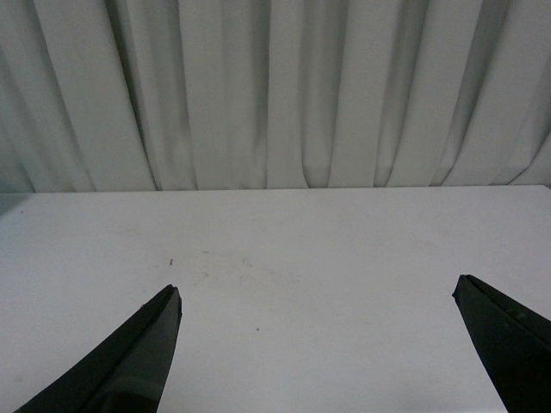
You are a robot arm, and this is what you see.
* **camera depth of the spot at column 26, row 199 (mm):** 671
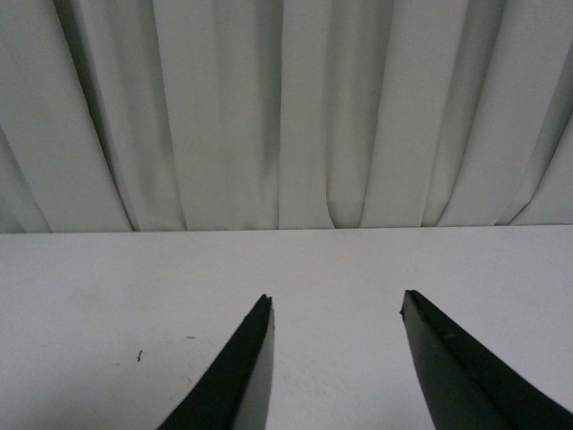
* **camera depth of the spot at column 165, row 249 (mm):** 549
